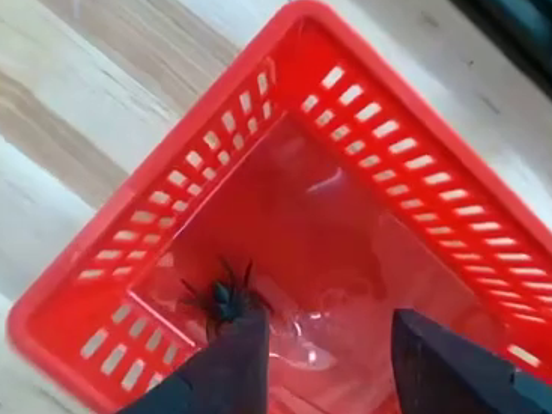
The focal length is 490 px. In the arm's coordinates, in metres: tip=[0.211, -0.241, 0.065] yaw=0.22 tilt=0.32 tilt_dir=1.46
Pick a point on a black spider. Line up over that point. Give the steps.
Black spider: at (229, 298)
Spot straight below the gripper: (299, 285)
Error right in the picture ~ -0.026 m
Error up in the picture ~ -0.005 m
Picture right, in the arm's axes = (cos(yaw), sin(yaw)) = (cos(0.22), sin(0.22)) = (0.976, 0.218)
Picture up, in the arm's axes = (-sin(yaw), cos(yaw)) = (-0.218, 0.976)
Move = error right * picture right + error up * picture up = -0.026 * (0.976, 0.218) + (-0.005) * (-0.218, 0.976) = (-0.024, -0.011) m
New position = tip + move = (0.211, -0.241) + (-0.024, -0.011) = (0.187, -0.252) m
Length of the move = sqrt((-0.024)**2 + (-0.011)**2) = 0.026 m
Lined up already (within 0.02 m)? 0.026 >= 0.02, so no
